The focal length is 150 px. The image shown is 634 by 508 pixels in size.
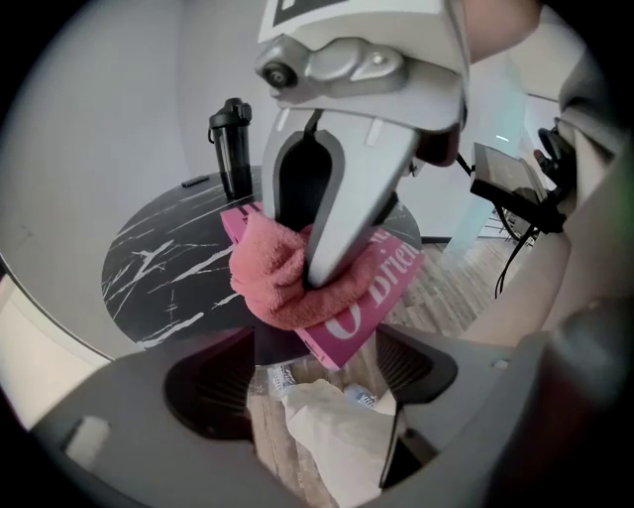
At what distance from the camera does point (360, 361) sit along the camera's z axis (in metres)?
0.621

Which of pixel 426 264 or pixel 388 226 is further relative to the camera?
pixel 426 264

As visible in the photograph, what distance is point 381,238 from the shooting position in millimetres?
184

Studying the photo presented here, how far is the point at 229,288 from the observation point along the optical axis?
0.142m

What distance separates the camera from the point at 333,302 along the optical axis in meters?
0.110

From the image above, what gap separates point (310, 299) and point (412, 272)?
4.50 inches

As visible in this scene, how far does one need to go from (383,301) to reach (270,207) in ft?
0.401

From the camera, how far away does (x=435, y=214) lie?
1.179 meters

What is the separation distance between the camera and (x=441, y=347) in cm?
3.4

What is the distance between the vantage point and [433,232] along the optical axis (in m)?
1.318

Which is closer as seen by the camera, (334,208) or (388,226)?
(334,208)

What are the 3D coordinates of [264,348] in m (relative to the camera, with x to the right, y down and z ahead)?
(-0.043, 0.076, 0.104)

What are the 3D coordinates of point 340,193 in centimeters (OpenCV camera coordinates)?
(1.2, -3.5, 8.2)

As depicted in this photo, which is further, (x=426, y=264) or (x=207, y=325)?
(x=426, y=264)

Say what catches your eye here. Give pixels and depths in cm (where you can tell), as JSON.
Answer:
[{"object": "bench", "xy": [169, 269]}, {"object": "cloth", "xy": [272, 279], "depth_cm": 9.4}, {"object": "book", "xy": [381, 289], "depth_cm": 12.5}, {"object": "black flask", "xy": [230, 144], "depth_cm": 24.5}]

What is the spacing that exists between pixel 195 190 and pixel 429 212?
1616 millimetres

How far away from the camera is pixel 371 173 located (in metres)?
0.068

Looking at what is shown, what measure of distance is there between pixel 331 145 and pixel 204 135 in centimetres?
110.4
